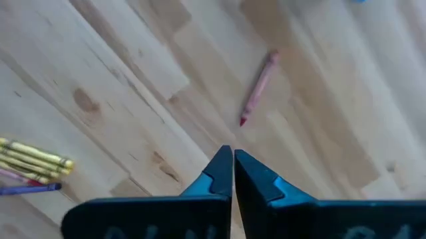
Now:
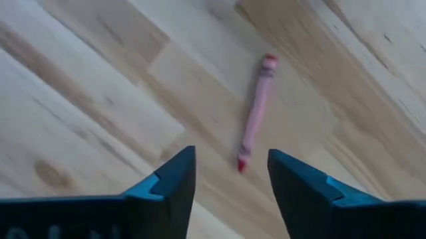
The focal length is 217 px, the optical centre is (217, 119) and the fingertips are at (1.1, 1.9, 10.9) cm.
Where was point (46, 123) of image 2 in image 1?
[89, 61]
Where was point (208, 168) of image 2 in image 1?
[206, 118]
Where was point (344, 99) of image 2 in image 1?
[298, 82]
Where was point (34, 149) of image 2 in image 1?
[76, 80]
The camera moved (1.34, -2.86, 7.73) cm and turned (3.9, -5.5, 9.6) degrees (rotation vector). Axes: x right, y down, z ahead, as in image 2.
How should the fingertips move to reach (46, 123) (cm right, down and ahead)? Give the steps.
In image 1: (89, 61)
Lens distortion: small
With the camera's turn undone = (89, 61) rotated by (-3.9, 5.5, -9.6) degrees = (111, 98)
Disparity in x = 111 − 46 = 65 px
Pixels from centre = 111 − 217 = -106 px
Depth = (focal length × move right − pixels from centre × move ahead) / disparity = (217 × 1.34 − (-106) × 7.73) / 65 = (290.78 − (-819.38)) / 65 = 1110.16 / 65 = 17.1 cm
Right of the camera ≈ -13.7 cm
Down from the camera ≈ 0.3 cm
From the fingertips = (right, down, depth) − fingertips = (-13.7, 0.3, 17.1) − (1.1, 1.9, 10.9) = (-14.8, -1.6, 6.2) cm
Between the fingers? no
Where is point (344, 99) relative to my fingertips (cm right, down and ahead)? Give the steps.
In image 1: (298, 82)
Lens distortion: small
With the camera's turn undone = (298, 82) rotated by (-3.9, 5.5, -9.6) degrees = (315, 81)
Disparity in x = 315 − 344 = -29 px
Pixels from centre = 315 − 217 = 98 px
Depth = (focal length × move right − pixels from centre × move ahead) / disparity = (217 × 1.34 − 98 × 7.73) / (-29) = (290.78 − 757.54) / (-29) = -466.76 / (-29) = 16.1 cm
Right of the camera = (x − centre x) × depth / focal length = (344 − 217) × 16.1 / 217 = 9.4 cm
Down from the camera = (y − centre y) × depth / focal length = (99 − 119) × 16.1 / 217 = -1.5 cm
From the fingertips = (right, down, depth) − fingertips = (9.4, -1.5, 16.1) − (1.1, 1.9, 10.9) = (8.3, -3.4, 5.2) cm
Between the fingers? no
